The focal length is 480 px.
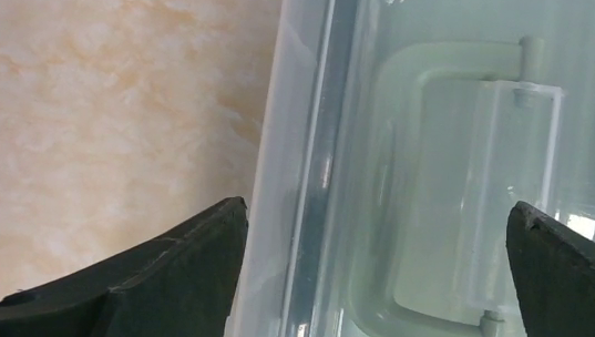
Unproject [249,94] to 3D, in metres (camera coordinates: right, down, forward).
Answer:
(-0.037, -0.060, 0.397)

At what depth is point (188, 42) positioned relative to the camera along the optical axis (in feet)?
1.295

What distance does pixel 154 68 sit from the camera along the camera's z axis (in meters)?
0.395

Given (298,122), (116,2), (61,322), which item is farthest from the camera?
(116,2)

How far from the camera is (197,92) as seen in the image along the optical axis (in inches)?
15.60

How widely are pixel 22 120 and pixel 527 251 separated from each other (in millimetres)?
386

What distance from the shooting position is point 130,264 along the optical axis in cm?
9.9

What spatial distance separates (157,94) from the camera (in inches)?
15.57

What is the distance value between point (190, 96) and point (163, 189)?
0.076 meters

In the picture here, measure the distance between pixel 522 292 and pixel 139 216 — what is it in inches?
12.96

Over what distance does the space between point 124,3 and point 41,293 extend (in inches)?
13.87

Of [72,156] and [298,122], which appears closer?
[298,122]

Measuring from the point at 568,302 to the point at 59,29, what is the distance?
1.325 ft

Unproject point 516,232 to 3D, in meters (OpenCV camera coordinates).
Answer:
(0.064, 0.019, 0.132)

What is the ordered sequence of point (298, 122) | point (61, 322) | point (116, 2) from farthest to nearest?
1. point (116, 2)
2. point (298, 122)
3. point (61, 322)

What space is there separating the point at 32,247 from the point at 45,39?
0.521 feet

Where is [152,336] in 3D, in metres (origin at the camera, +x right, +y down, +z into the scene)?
(-0.026, 0.031, 0.094)

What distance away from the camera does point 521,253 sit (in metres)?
0.127

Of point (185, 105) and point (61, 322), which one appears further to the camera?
point (185, 105)

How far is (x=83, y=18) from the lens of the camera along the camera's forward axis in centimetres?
39.2

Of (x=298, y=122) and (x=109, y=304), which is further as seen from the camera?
(x=298, y=122)

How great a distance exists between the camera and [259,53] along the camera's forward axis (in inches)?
15.60

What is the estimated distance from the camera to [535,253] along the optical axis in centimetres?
11.6
